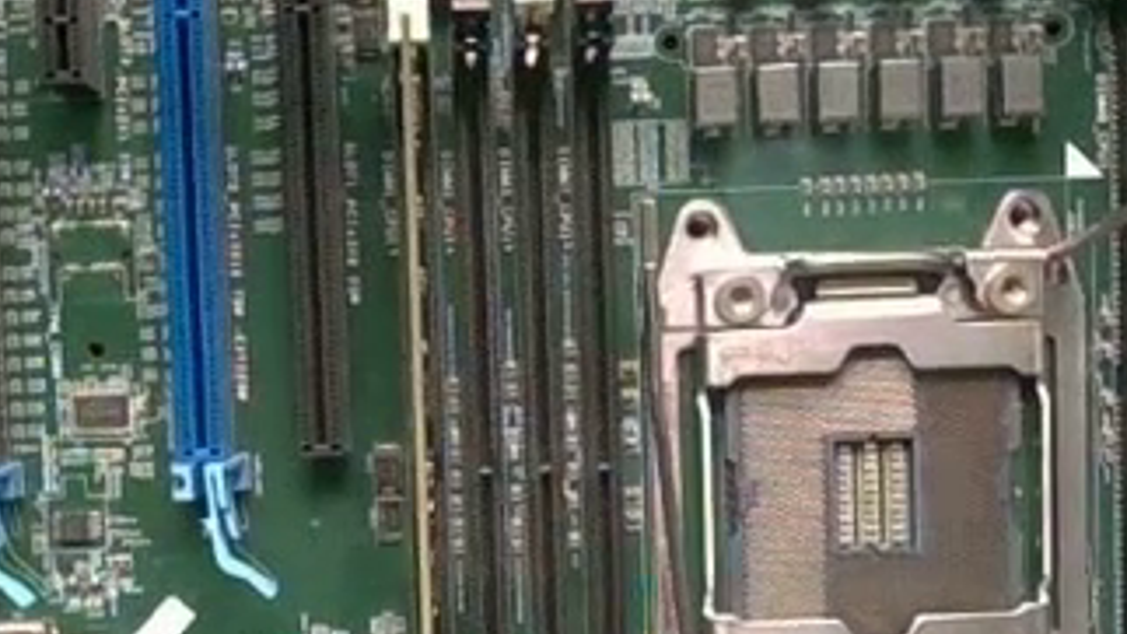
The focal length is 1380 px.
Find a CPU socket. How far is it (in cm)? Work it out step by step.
Position in the image: (873, 474)
Endpoints: (655, 495), (1089, 484)
Size in the image = √((1089 − 655)² + (495 − 484)²) = 434 px
True size ≈ 7.7 cm
Depth = focal length × true size / size in the image = 1380 × 7.7 / 434 = 24.5 cm
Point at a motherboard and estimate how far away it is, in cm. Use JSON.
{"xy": [180, 194], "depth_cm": 23.2}
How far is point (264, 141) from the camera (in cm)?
24.0
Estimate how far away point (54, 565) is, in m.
0.245
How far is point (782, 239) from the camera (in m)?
0.239
